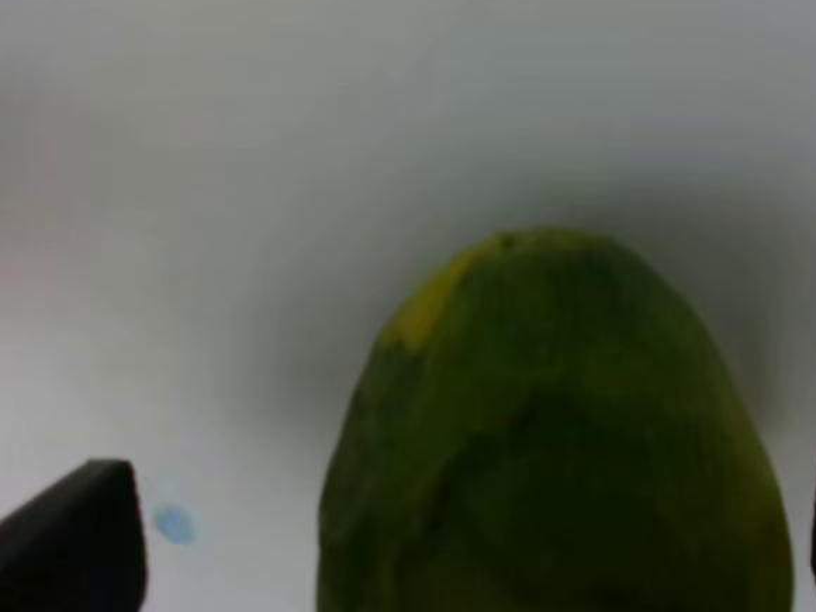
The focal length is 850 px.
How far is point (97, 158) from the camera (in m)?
0.149
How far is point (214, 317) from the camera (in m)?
0.155
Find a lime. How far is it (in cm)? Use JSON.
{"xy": [549, 428], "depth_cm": 10.2}
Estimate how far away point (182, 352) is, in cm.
15.7
